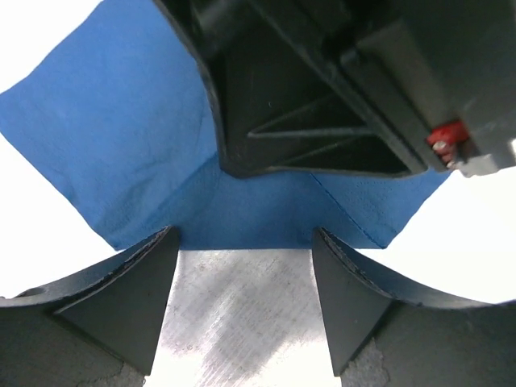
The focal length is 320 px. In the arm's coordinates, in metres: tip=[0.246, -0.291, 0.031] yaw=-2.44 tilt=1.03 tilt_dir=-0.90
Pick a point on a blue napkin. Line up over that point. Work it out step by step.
Blue napkin: pixel (110, 117)
Spot straight below the gripper: (245, 234)
Offset right in the picture ~ -0.073 m
Offset up in the picture ~ 0.061 m
Picture right, in the arm's axes = (cos(yaw), sin(yaw)) = (cos(-2.44), sin(-2.44)) = (-0.764, -0.645)
Picture up, in the arm's axes = (-sin(yaw), cos(yaw)) = (0.645, -0.764)
Move = offset right * picture right + offset up * picture up = -0.073 * (-0.764, -0.645) + 0.061 * (0.645, -0.764) = (0.095, 0.000) m
Target = tip + move = (0.246, -0.291) + (0.095, 0.000) = (0.341, -0.291) m
Distance to move = sqrt(0.095**2 + 0.000**2) = 0.095 m
Lined up before moving (within 0.02 m)? 0.095 >= 0.02, so no
